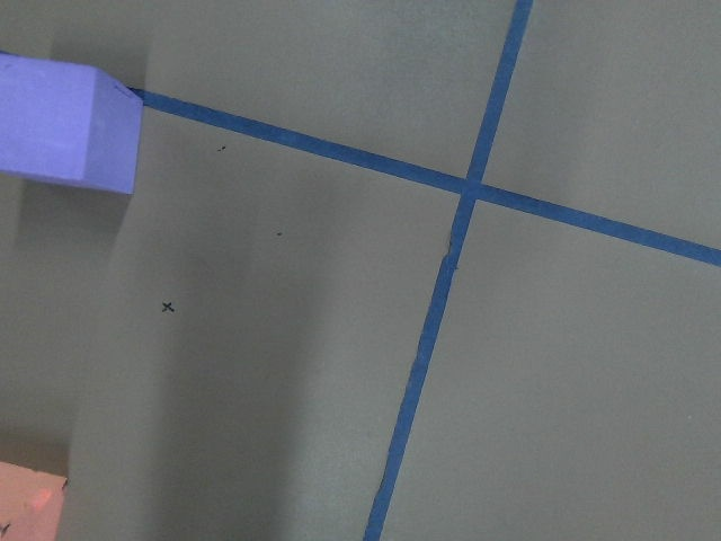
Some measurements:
Distance from camera to the point at (23, 313): does it exceed 10cm? True or false? True
From this vantage point, how far off is the point at (675, 24)? About 33.2cm.
camera to the point at (61, 114) distance pls The camera is 26.9cm from the point at (61, 114).
The point at (391, 171) — depth? Roughly 33.1cm.
Quick one: depth of the point at (385, 294)? I'd say 33.4cm.
The point at (495, 194) — depth? It's roughly 33.3cm from the lens.
Say the depth of the point at (110, 70). Somewhere near 32.8cm.
